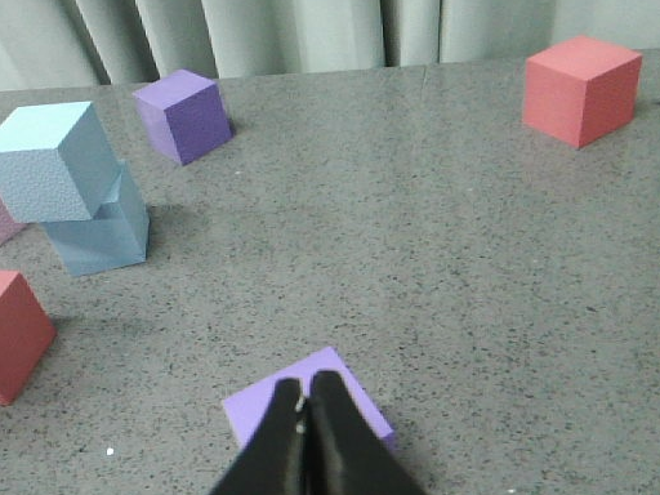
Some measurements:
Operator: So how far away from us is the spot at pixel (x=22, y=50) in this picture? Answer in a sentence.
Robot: Looking through the camera, the spot at pixel (x=22, y=50) is about 76.1cm away.
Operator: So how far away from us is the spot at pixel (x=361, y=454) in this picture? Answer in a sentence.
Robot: Looking through the camera, the spot at pixel (x=361, y=454) is about 8.4cm away.
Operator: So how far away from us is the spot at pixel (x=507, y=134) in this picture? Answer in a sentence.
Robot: Looking through the camera, the spot at pixel (x=507, y=134) is about 55.7cm away.
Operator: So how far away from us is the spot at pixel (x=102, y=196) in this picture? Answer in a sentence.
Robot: Looking through the camera, the spot at pixel (x=102, y=196) is about 45.2cm away.
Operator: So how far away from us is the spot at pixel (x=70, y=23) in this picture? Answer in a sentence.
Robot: Looking through the camera, the spot at pixel (x=70, y=23) is about 74.5cm away.
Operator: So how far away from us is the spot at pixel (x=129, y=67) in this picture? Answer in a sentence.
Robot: Looking through the camera, the spot at pixel (x=129, y=67) is about 77.1cm away.
